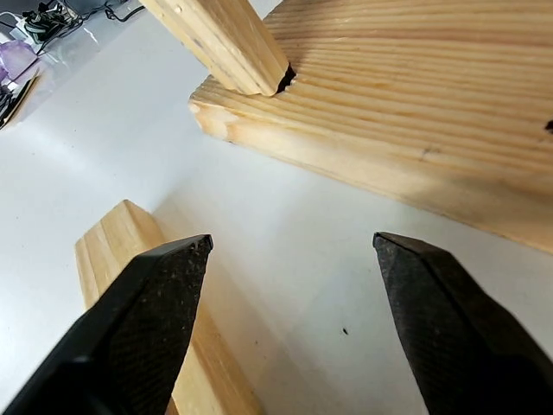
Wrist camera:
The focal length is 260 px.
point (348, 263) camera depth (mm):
110
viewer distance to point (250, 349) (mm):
105
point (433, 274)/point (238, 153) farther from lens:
point (238, 153)
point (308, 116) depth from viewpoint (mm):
128
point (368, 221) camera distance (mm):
116
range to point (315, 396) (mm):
89
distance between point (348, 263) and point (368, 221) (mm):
21
